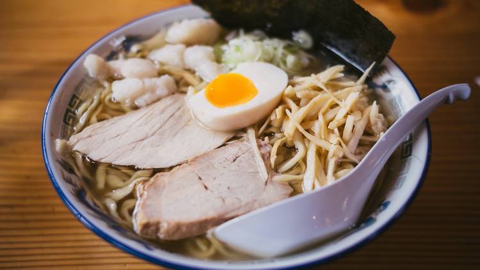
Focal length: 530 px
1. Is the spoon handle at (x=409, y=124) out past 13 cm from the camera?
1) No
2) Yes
2)
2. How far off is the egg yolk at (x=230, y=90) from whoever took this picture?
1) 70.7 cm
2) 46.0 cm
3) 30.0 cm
3)
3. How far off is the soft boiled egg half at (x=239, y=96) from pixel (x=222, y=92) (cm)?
1.0 cm
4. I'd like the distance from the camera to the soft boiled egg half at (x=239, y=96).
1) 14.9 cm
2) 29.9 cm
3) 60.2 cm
2)
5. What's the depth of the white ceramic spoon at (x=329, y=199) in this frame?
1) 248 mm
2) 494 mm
1)
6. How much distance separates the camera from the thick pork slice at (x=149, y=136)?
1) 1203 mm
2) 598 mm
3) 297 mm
3)
